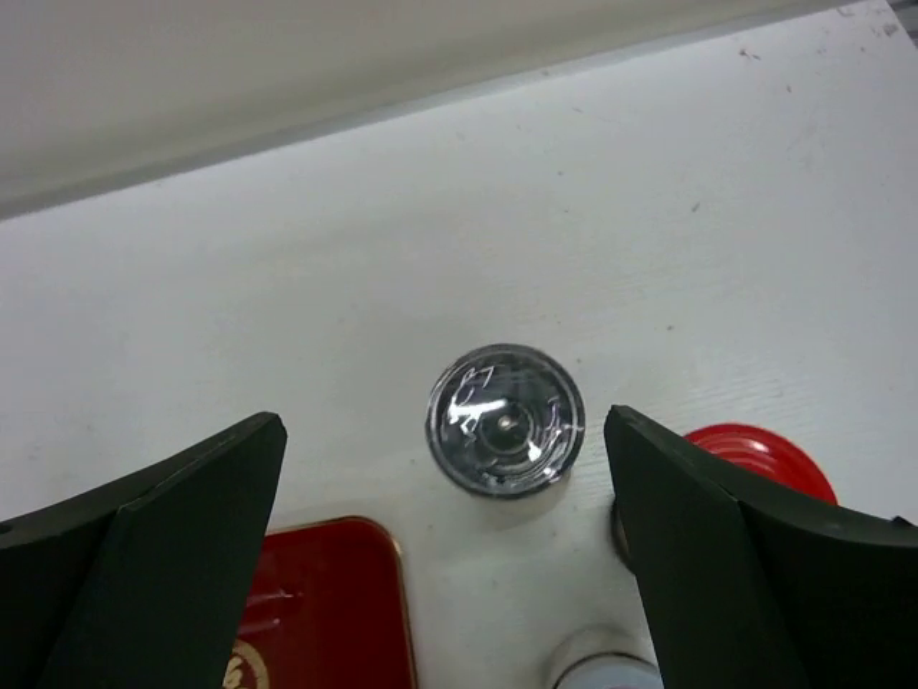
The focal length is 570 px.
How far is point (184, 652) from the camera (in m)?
0.096
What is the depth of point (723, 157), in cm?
39.4
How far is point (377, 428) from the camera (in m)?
0.362
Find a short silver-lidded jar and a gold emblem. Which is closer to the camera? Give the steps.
Short silver-lidded jar: at (505, 408), depth ≈ 22.2 cm
Gold emblem: at (244, 666), depth ≈ 32.3 cm
Depths: 22.2 < 32.3
Closer: short silver-lidded jar
